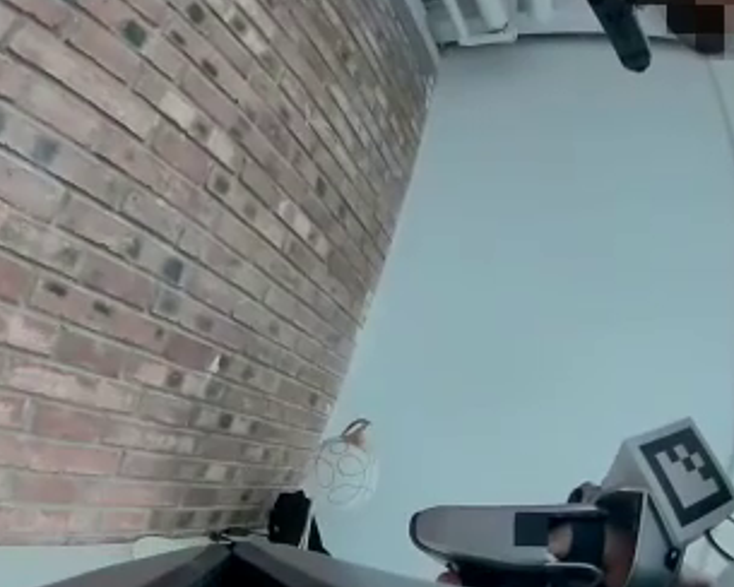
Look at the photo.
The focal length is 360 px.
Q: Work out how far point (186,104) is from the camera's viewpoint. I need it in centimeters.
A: about 53 centimeters
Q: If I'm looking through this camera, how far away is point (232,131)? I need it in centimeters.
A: about 62 centimeters
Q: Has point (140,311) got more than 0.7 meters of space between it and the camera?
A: no
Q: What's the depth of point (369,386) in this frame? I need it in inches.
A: about 43 inches
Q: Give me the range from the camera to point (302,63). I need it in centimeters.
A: about 78 centimeters
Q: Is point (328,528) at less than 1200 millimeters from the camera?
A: yes
